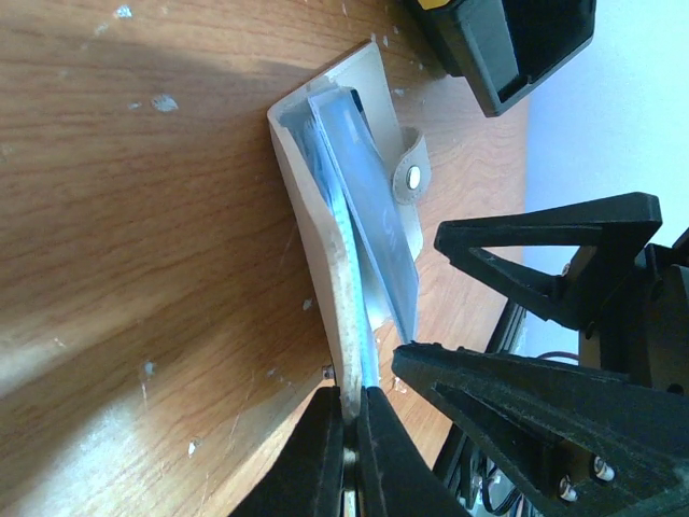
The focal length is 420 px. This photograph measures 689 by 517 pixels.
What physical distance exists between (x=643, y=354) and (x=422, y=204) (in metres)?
0.13

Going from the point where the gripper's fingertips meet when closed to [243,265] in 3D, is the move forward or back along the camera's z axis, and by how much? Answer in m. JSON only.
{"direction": "forward", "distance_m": 0.025}

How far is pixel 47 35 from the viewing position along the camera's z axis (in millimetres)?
73

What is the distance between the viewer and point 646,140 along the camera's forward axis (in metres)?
0.56

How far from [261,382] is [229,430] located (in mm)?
16

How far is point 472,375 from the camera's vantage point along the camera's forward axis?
0.397 ft

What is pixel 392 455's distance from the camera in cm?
6.3

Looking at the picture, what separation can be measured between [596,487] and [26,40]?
0.546 ft

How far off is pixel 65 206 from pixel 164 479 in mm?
68

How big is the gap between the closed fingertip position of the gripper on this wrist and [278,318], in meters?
0.05

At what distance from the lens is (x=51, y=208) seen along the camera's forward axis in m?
0.07

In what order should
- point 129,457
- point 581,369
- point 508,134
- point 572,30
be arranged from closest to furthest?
point 129,457 < point 581,369 < point 572,30 < point 508,134

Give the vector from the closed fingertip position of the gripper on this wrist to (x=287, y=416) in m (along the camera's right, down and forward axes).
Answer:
(-0.019, 0.019, 0.049)

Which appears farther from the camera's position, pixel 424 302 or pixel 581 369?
pixel 424 302

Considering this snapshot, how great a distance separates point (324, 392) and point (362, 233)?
0.187ft

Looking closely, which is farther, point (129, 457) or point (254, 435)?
point (254, 435)

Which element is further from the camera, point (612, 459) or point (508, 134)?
point (508, 134)

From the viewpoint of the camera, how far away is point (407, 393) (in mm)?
244

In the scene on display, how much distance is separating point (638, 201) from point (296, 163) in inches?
5.00

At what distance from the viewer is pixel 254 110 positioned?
118 millimetres

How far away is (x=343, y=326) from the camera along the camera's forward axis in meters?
0.09

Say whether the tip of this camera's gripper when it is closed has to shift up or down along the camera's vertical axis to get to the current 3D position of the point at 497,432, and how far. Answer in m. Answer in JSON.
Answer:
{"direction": "down", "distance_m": 0.022}

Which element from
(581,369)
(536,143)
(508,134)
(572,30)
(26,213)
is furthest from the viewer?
(536,143)

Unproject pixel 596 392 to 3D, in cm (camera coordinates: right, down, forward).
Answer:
(6.5, 3.4, 10.5)

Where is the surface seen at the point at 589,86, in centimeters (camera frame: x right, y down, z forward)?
(34.2, -23.8, 57.4)

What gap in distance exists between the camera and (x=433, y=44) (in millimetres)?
231

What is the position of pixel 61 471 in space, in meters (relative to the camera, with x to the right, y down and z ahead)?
(-0.054, 0.041, 0.080)
